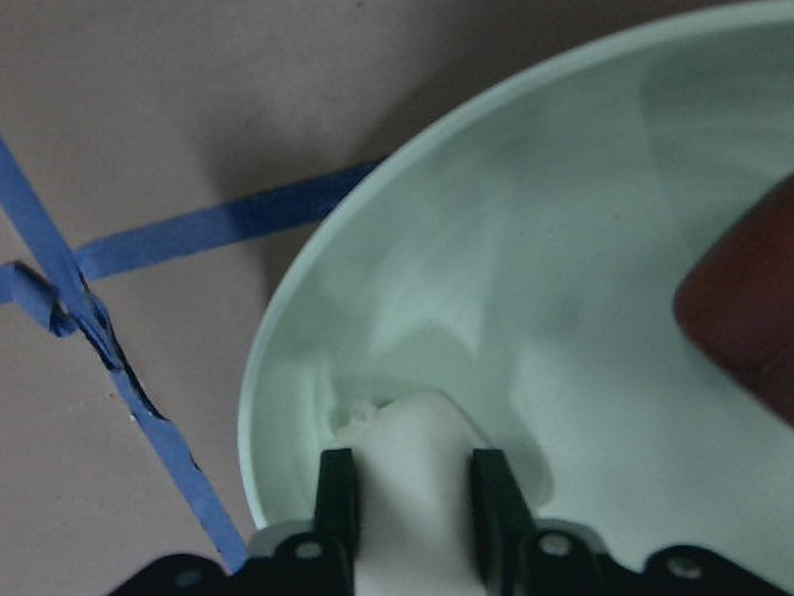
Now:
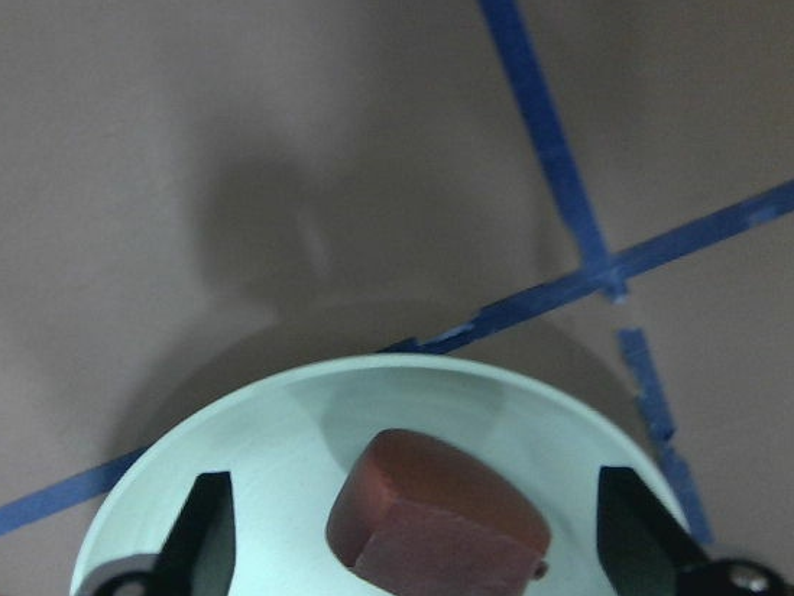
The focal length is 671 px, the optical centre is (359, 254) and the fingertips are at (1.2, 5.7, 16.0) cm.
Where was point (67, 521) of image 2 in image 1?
[240, 260]
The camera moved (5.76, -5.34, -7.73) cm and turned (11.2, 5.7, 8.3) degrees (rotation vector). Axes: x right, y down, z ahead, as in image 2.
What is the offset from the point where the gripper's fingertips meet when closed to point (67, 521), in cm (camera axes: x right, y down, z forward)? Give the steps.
Same point in image 1: (240, 260)
Lens distortion: small
Corrected for the turn = (240, 260) rotated by (-11.2, -5.7, -8.3) degrees = (178, 418)
Shift in x = 178 − 67 = 111 px
Pixels from centre = 178 − 359 = -181 px
Depth = (focal length × move right − pixels from centre × move ahead) / shift = (671 × 5.76 − (-181) × (-7.73)) / 111 = (3864.96 − 1399.13) / 111 = 2465.83 / 111 = 22.2 cm
Right of the camera = (x − centre x) × depth / focal length = (67 − 359) × 22.2 / 671 = -9.7 cm
Down from the camera = (y − centre y) × depth / focal length = (521 − 254) × 22.2 / 671 = 8.8 cm
From the fingertips = (right, down, depth) − fingertips = (-9.7, 8.8, 22.2) − (1.2, 5.7, 16.0) = (-10.9, 3.1, 6.2) cm
Between the fingers? no
